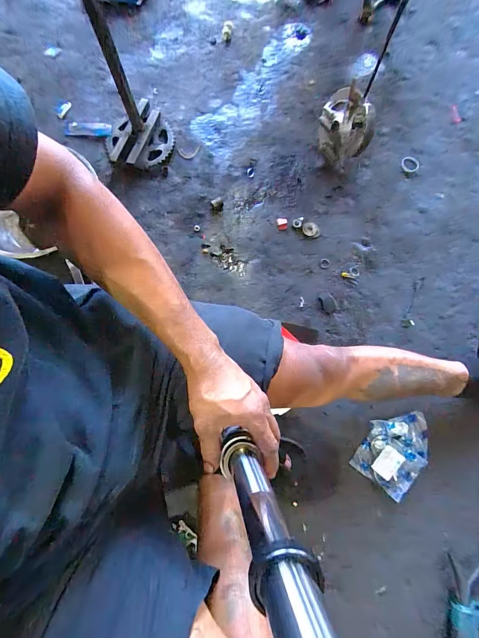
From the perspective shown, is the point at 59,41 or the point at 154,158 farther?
the point at 59,41

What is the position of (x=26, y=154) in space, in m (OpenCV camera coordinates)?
(-0.152, -0.117, 0.218)

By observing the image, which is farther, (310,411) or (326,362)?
(310,411)

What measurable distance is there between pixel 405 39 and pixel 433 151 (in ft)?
1.17

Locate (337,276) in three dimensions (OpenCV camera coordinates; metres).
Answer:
(0.234, -0.102, 0.732)

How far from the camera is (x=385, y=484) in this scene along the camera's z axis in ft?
2.04

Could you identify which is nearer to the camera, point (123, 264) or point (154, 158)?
point (123, 264)

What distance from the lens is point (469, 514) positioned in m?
0.60

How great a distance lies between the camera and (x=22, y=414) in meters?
0.24

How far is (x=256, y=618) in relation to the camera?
32.3cm

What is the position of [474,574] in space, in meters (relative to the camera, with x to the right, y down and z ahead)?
(0.446, 0.486, 0.581)

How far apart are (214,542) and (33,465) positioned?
263 millimetres

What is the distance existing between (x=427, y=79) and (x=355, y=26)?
0.27 m

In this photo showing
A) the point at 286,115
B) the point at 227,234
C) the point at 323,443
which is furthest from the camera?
the point at 286,115

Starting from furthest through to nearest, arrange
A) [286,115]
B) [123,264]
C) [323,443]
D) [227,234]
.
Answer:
[286,115]
[227,234]
[323,443]
[123,264]

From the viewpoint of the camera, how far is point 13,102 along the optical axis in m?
0.20

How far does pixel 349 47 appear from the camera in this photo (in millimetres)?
951

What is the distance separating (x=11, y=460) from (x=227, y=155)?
78.7 centimetres

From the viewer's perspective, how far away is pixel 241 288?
2.392ft

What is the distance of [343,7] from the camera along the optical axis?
2.936 ft

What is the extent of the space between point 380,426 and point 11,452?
63.7cm

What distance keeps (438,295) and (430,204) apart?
0.23 m

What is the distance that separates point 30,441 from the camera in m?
0.25
